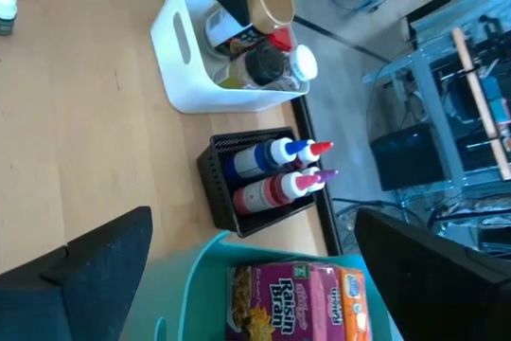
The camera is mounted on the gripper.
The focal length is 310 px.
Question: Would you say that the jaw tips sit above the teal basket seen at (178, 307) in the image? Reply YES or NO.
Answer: YES.

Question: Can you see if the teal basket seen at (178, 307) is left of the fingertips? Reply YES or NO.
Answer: YES.

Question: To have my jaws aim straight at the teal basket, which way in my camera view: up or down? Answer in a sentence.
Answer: To aim directly at the teal basket, the end effector must shift, in its own camera frame, down.

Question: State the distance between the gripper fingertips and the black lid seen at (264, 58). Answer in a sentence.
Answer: The separation between the fingertips and the black lid seen at (264, 58) measures 26 cm.

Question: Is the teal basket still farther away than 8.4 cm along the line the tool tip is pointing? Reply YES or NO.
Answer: NO.

